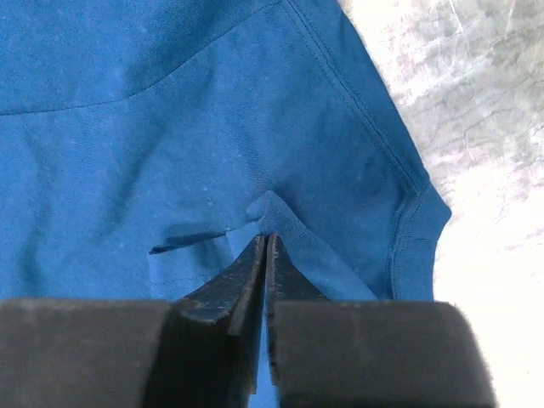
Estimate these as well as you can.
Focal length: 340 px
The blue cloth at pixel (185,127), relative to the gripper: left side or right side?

Left.

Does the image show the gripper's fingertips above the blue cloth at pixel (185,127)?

No.

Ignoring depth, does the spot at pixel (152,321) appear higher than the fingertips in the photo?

No.

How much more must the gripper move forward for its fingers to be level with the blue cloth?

6 centimetres.

